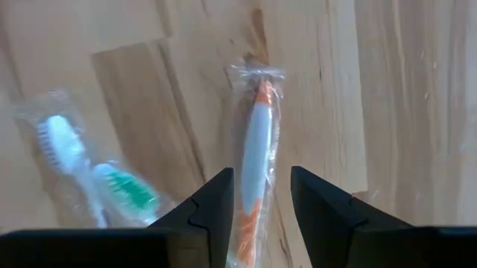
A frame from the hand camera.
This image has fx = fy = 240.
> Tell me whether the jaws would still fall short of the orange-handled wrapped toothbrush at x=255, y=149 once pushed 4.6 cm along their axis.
No
